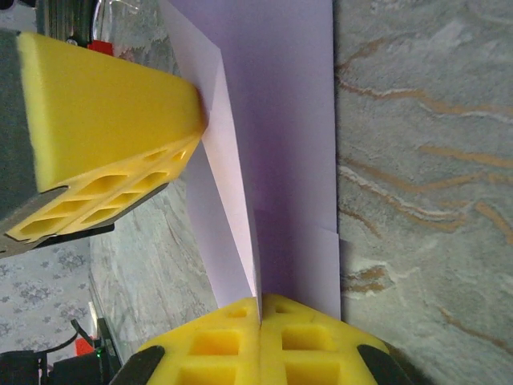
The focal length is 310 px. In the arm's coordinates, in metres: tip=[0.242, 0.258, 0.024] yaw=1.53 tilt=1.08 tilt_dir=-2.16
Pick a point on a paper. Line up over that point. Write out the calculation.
Paper: pixel (273, 44)
Going straight down, the gripper lands at: (284, 305)
Error right in the image ≈ 0.001 m
Error up in the image ≈ 0.082 m
Image right, in the arm's axes = (cos(yaw), sin(yaw)) = (cos(1.53), sin(1.53)) = (0.041, 0.999)
Image up, in the arm's axes = (-sin(yaw), cos(yaw)) = (-0.999, 0.041)
Move = error right × image right + error up × image up = 0.001 × (0.041, 0.999) + 0.082 × (-0.999, 0.041) = (-0.082, 0.004) m
New position = tip + move = (0.242, 0.258) + (-0.082, 0.004) = (0.160, 0.262) m
Distance to move = √((-0.082)² + 0.004²) = 0.082 m
Lined up before moving (within 0.02 m)? 0.082 ≥ 0.02, so no
